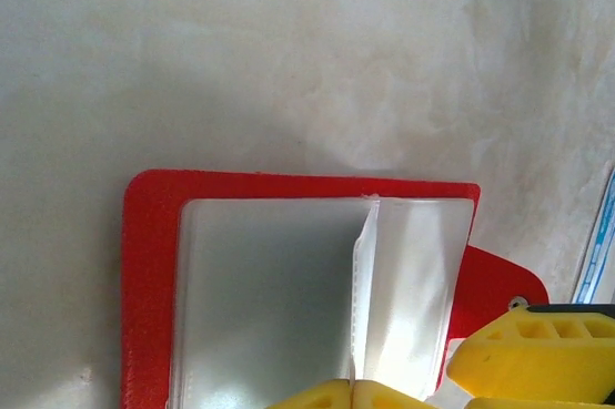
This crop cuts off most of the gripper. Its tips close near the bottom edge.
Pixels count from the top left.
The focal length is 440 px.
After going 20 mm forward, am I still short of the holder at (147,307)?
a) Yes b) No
b
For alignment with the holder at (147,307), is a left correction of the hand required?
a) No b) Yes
b
